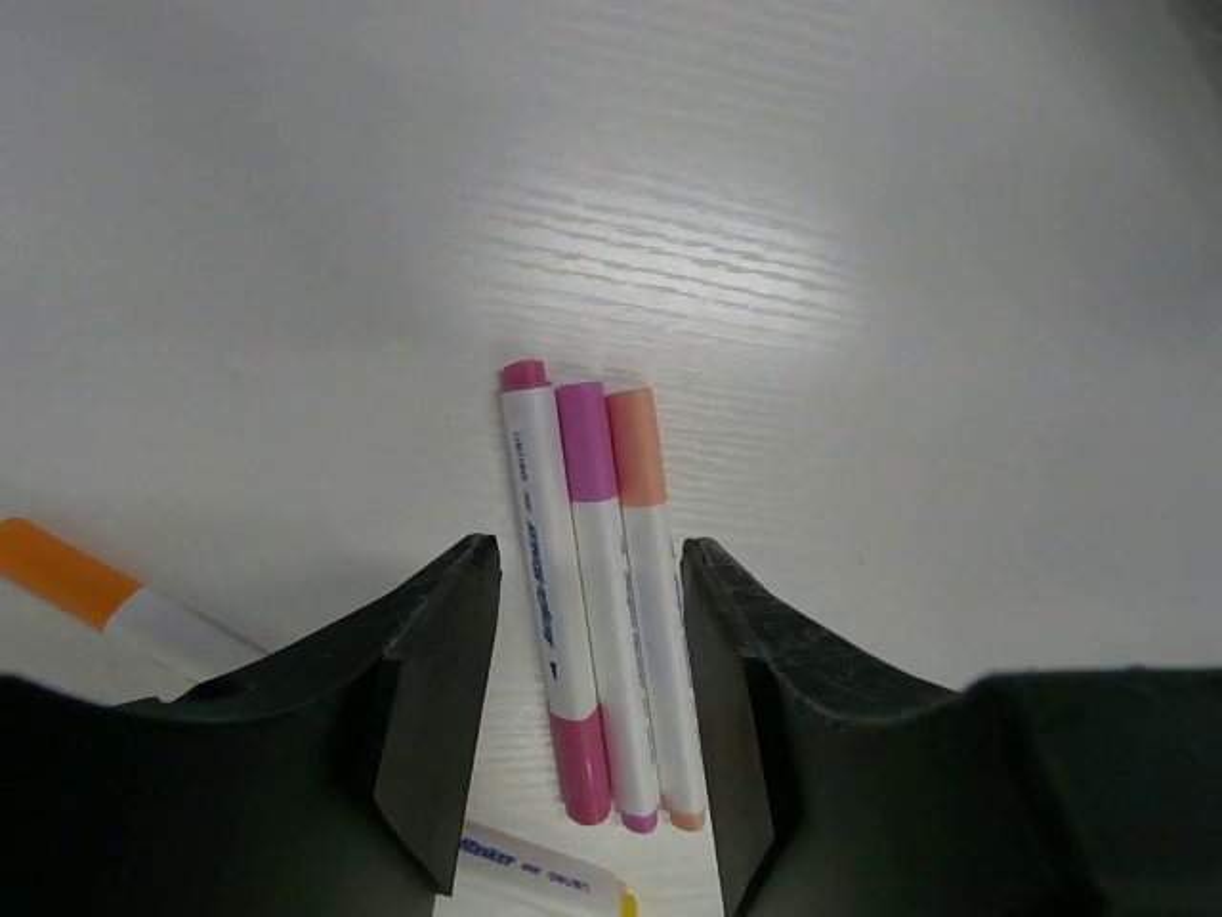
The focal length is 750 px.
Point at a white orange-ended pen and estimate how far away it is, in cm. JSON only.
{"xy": [44, 564], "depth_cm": 16.0}
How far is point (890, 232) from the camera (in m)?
0.218
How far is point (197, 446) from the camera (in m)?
0.173
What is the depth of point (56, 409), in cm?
16.5
